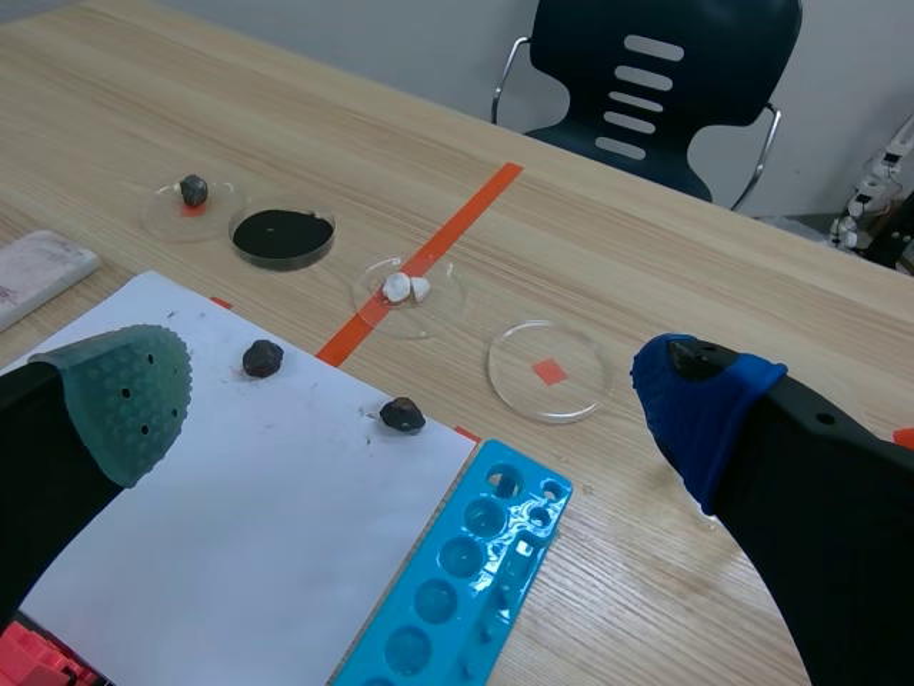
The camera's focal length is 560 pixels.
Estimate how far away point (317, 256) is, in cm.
47.3
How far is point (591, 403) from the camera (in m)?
0.404
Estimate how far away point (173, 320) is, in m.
0.414
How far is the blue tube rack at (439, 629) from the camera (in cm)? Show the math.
True span ≈ 5.3 cm
Opposite edges: (412, 558), (513, 621)
Span in pixels = √((513 − 412)² + (621 − 558)²) = 119 px
Distance from the camera = focal length × true span / span in pixels = 560 × 5.3 / 119 = 24.9 cm
